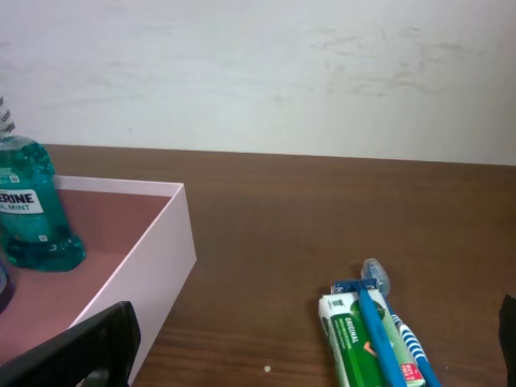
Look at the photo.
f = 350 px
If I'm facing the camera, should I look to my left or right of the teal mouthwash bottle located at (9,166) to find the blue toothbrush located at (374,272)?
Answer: left
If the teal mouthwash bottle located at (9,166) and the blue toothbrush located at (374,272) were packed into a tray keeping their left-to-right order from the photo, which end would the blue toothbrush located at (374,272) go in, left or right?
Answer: right
